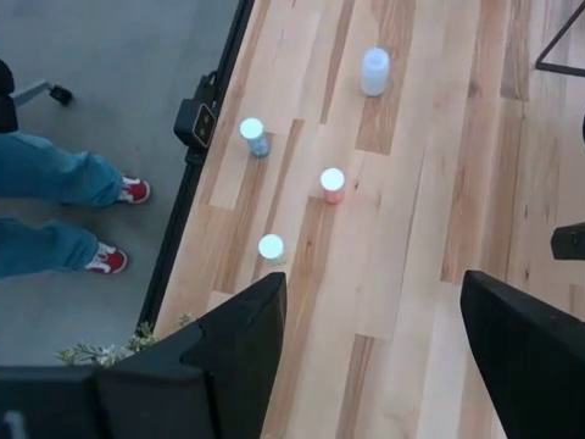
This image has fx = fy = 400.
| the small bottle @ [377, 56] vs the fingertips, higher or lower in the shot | higher |
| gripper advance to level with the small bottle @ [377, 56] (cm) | 42.4 |
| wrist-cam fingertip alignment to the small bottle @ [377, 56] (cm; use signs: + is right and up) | [+3.5, +7.7] |
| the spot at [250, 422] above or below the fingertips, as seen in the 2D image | below |
